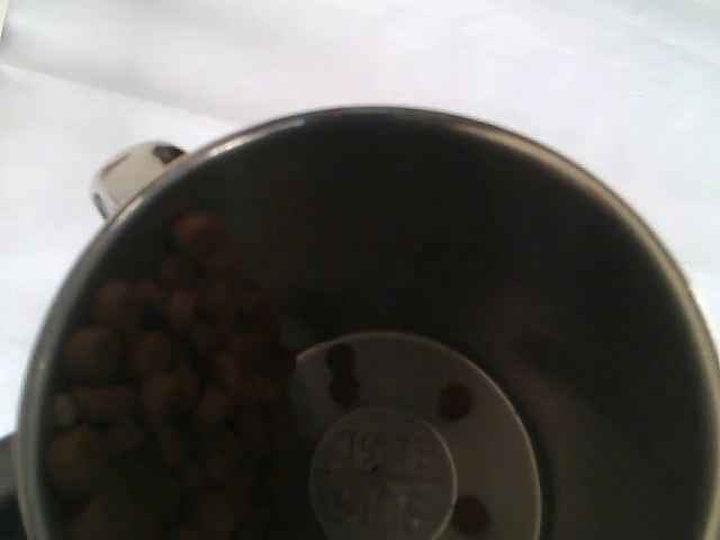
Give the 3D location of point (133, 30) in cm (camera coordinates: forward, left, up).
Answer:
(52.9, 21.3, 20.6)

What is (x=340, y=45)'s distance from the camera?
574mm

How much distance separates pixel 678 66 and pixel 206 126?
49.7cm

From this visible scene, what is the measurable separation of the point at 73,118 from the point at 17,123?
0.155ft

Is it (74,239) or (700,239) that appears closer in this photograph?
(74,239)

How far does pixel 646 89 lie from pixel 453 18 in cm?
21.9

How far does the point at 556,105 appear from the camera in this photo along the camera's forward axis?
1.959 ft

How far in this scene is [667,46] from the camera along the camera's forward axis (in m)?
0.600

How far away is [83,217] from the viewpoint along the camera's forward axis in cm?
51.6

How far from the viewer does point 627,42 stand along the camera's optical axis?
23.70 inches

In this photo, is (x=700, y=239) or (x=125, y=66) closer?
(x=125, y=66)

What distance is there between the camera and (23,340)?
1.657ft

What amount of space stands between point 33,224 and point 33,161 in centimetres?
5.7

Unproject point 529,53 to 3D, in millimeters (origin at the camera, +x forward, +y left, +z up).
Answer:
(595, -182, 208)

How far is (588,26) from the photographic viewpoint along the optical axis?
23.71 inches

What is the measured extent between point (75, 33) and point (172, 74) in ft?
0.297

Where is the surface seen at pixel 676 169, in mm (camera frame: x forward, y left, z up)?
(591, -336, 84)

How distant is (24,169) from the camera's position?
0.506 meters

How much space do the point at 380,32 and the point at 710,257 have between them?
1.380ft

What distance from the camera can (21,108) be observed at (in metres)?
0.505

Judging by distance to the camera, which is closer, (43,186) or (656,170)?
(43,186)
